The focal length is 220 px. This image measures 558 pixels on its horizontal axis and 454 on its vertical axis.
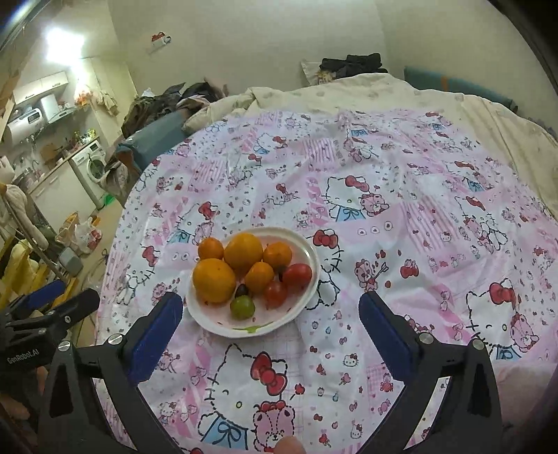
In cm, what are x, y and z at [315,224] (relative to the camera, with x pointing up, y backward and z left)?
(1.4, -35.5, -7.4)

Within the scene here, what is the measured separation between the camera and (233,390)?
19.8cm

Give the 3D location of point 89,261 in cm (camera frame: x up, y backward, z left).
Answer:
(-24.6, -134.4, 154.8)

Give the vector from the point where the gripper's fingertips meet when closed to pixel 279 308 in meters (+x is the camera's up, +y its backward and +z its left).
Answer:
(-0.062, -0.138, -0.010)

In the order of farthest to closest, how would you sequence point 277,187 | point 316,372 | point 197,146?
point 197,146, point 277,187, point 316,372

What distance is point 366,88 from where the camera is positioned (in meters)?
0.911

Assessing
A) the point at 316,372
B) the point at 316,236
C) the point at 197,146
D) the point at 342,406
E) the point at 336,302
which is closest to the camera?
the point at 342,406

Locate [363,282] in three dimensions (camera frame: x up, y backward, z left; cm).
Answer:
(-6.6, -26.4, -12.4)

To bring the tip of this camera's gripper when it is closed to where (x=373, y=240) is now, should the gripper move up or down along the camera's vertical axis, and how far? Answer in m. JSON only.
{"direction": "up", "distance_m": 0.025}

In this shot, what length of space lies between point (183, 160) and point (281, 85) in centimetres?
119.1

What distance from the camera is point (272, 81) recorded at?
1296 mm

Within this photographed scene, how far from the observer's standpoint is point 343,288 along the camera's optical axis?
0.259 m

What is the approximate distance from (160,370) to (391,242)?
373mm

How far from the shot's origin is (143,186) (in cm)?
51.5

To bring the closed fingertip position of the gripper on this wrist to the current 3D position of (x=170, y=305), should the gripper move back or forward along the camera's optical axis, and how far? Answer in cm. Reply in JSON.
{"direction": "back", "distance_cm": 3.1}

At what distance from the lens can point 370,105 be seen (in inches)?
31.08

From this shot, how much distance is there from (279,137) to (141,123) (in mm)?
670

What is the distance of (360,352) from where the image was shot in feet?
0.635

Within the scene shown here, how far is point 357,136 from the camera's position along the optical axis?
52.5 centimetres

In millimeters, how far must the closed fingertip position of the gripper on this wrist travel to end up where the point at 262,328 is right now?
127

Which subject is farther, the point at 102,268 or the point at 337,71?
the point at 102,268

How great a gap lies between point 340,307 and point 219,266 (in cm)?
16.8

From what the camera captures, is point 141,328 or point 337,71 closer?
point 141,328

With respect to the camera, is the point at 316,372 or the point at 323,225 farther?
the point at 323,225

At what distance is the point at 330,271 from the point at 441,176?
0.338 meters

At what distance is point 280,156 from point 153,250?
1.278 ft

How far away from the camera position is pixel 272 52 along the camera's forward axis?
3.768 feet
